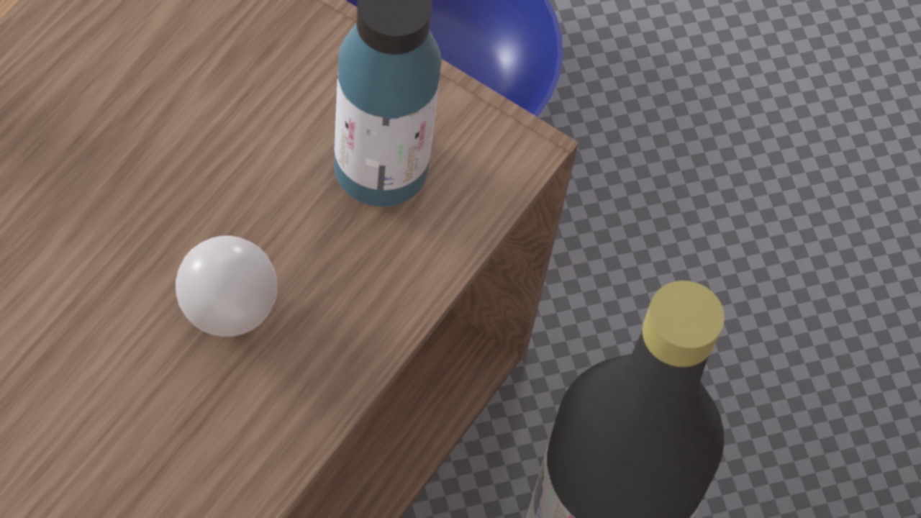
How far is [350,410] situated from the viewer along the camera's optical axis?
2.714 feet

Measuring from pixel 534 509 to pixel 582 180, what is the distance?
26.9 centimetres

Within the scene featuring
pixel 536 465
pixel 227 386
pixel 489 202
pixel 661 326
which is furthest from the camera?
pixel 536 465

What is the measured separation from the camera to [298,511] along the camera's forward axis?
1.03 meters

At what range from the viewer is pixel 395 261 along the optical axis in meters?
0.86

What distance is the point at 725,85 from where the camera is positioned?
119.4 centimetres

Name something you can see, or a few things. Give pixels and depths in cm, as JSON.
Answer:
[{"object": "bottle", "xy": [640, 421], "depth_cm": 82.3}]

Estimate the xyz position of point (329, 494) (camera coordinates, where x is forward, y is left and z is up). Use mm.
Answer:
(1036, 70, -126)

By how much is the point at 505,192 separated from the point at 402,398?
0.22 m

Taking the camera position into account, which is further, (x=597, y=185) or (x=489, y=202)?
(x=597, y=185)

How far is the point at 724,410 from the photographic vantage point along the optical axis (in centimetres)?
108.7

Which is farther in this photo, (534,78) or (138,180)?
(534,78)

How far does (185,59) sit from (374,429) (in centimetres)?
25.2

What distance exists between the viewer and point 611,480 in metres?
0.85

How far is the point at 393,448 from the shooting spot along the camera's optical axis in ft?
3.45

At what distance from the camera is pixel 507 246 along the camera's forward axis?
1.00m

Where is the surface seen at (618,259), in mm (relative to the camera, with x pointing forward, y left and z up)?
(1128, -92, 0)

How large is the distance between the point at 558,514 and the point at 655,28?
1.351ft
